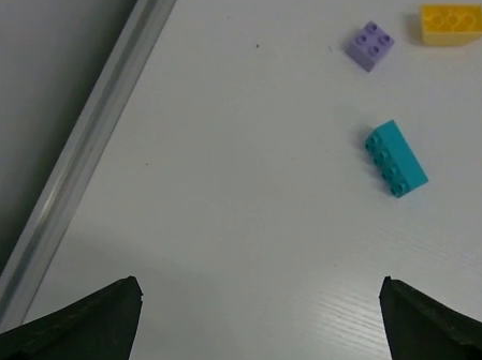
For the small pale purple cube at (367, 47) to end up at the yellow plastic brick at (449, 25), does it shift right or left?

right

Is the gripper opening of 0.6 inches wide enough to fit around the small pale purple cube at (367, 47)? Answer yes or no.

no

